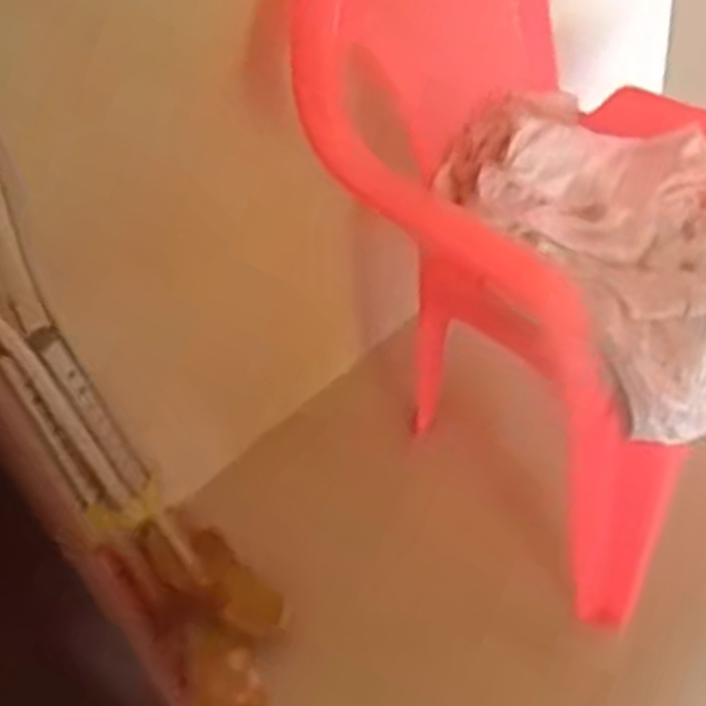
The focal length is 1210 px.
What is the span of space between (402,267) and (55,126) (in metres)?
0.560

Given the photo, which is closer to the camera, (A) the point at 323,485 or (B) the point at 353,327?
(A) the point at 323,485

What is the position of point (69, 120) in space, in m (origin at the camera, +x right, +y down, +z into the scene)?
(-0.422, -0.346, 1.782)

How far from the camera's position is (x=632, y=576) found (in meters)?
1.352

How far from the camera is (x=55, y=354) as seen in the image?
3.662 ft

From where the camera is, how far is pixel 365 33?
125.0cm

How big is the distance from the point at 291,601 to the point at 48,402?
0.472 metres

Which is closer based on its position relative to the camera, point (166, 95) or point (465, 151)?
point (465, 151)

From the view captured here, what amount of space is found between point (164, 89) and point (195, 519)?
2.233ft

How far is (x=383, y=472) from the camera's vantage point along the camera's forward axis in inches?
60.65

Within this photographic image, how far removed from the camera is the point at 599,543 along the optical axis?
1.305 meters

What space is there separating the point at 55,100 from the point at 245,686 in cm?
87.0

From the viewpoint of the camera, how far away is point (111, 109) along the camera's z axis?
1.800 m

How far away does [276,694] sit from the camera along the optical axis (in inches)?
58.44

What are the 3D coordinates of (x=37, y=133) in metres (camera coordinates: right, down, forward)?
(-0.463, -0.322, 1.755)

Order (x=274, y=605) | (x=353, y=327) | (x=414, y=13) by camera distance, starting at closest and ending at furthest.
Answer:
1. (x=414, y=13)
2. (x=274, y=605)
3. (x=353, y=327)

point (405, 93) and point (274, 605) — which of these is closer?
point (405, 93)

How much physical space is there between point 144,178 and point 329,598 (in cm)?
73.4

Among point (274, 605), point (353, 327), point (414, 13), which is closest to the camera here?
point (414, 13)

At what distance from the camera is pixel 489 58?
1.354 meters

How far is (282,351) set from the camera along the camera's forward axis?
174.4 cm

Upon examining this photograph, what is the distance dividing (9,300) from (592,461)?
23.15 inches

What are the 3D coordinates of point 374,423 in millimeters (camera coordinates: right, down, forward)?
(28, 89, 1549)
